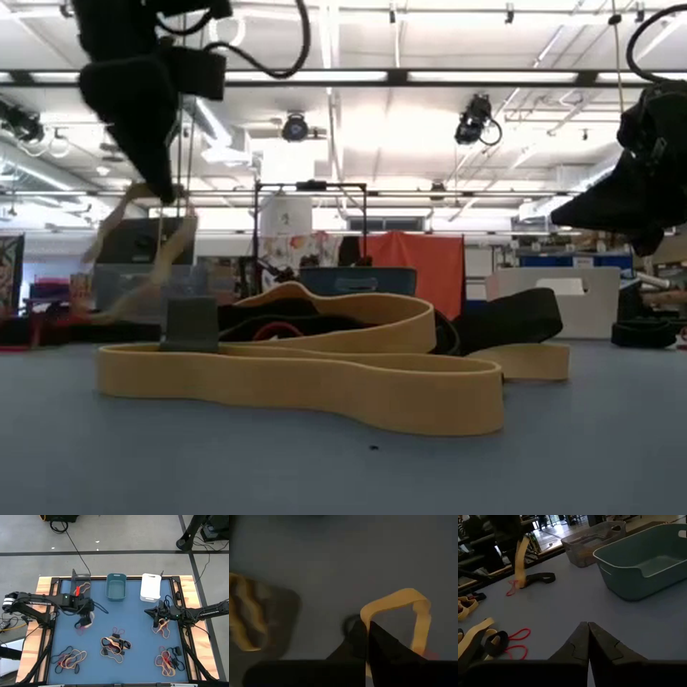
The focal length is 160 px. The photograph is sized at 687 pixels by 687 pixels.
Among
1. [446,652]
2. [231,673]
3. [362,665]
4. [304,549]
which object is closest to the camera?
[362,665]

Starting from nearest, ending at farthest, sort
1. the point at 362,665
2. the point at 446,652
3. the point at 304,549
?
the point at 362,665 < the point at 446,652 < the point at 304,549

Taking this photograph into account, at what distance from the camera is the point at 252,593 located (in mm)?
287

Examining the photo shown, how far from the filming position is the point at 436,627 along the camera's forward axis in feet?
0.70

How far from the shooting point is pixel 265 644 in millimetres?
282

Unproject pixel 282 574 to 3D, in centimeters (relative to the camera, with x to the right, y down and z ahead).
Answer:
(-10.5, -4.6, 27.6)

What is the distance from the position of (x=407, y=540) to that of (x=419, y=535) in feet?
0.06

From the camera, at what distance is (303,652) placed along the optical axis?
0.877 feet

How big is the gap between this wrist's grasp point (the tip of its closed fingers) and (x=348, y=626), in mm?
140

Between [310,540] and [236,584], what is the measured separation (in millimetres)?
159

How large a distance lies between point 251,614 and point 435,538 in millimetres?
325

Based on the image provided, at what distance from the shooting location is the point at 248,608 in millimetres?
285

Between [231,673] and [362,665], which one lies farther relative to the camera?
[231,673]

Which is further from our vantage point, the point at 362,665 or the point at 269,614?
the point at 269,614

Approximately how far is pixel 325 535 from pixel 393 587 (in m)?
0.14

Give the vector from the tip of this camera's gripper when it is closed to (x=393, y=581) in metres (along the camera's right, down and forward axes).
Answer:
(0.057, -0.049, 0.120)

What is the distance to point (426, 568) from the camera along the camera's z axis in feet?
0.71

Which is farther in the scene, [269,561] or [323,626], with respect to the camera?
[269,561]

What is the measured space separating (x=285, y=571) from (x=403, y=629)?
0.22m

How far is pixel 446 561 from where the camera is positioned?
209 mm

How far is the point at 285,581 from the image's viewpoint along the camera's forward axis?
0.901 feet

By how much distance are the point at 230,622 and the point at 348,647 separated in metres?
0.29

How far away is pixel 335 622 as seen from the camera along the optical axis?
0.25m

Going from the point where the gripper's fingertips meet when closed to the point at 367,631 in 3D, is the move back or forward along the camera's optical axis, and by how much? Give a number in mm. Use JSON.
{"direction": "back", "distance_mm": 22}

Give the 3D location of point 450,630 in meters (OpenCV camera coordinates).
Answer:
(0.154, 0.043, 0.209)

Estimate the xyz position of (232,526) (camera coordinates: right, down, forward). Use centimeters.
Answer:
(-20.5, -13.8, 29.9)

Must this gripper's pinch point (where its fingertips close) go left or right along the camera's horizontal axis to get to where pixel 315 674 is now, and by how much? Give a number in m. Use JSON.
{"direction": "left", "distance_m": 0.024}
